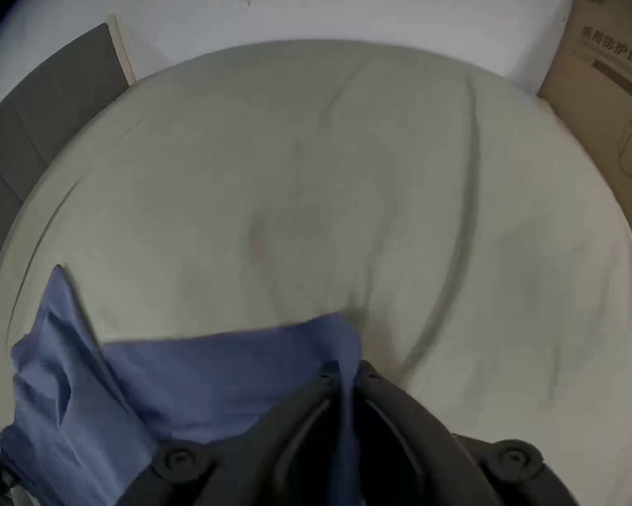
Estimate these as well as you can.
Seen from the camera, of the spot at (x=497, y=396) and the spot at (x=155, y=391) the further one is the spot at (x=155, y=391).
Seen from the camera, of the spot at (x=487, y=98) and the spot at (x=403, y=312) the further one is the spot at (x=487, y=98).
Seen from the camera, of the spot at (x=442, y=227) and the spot at (x=479, y=321) the further one is the spot at (x=442, y=227).
